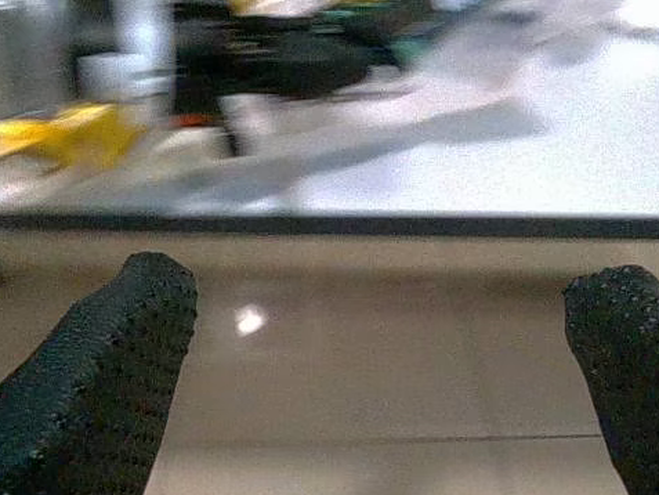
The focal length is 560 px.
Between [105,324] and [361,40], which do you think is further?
[361,40]

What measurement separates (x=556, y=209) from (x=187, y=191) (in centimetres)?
17.5

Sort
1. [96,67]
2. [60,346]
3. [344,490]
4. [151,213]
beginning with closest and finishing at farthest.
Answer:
1. [60,346]
2. [96,67]
3. [151,213]
4. [344,490]

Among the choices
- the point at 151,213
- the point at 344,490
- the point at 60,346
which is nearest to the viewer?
the point at 60,346

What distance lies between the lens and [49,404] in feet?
0.203

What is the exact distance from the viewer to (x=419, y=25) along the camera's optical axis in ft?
0.807

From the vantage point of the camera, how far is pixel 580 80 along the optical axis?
356 mm

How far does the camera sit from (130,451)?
0.244 feet

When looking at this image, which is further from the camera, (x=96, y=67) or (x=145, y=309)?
(x=96, y=67)

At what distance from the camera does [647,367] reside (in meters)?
0.076

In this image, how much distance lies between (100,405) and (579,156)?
11.04 inches

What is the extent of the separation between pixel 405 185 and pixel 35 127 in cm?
18.2

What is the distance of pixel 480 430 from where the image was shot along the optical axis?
2.883ft

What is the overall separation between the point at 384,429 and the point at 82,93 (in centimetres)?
77.7

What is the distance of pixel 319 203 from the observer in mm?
262

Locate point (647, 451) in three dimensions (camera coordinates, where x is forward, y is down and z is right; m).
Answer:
(0.075, 0.028, 0.044)

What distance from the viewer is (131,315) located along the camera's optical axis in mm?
77

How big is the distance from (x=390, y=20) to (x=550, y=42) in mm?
224

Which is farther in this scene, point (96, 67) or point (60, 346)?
point (96, 67)

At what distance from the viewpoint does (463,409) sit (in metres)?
0.901

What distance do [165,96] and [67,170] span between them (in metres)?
0.099

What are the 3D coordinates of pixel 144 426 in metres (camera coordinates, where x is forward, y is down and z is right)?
(0.079, 0.025, -0.026)

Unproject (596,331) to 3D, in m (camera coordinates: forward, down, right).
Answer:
(0.089, 0.014, 0.043)
